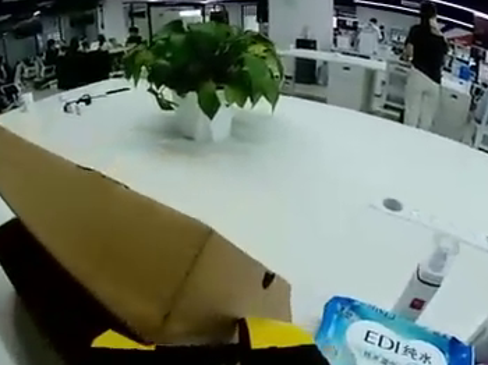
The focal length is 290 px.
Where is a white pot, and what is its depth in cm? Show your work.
Position in the image: (193, 124)
Endpoints: (176, 110), (231, 128)
Span in pixels = √((231 - 176)² + (128 - 110)²) = 58 px
True span ≈ 14.3 cm
Depth = focal length · true span / span in pixels = 290 · 14.3 / 58 = 71.5 cm
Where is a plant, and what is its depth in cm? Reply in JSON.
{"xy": [205, 59], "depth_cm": 55.5}
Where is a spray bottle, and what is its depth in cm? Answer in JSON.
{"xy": [431, 270], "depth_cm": 19.8}
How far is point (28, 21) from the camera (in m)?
4.625
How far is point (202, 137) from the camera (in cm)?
70.3
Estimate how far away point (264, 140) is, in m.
0.696
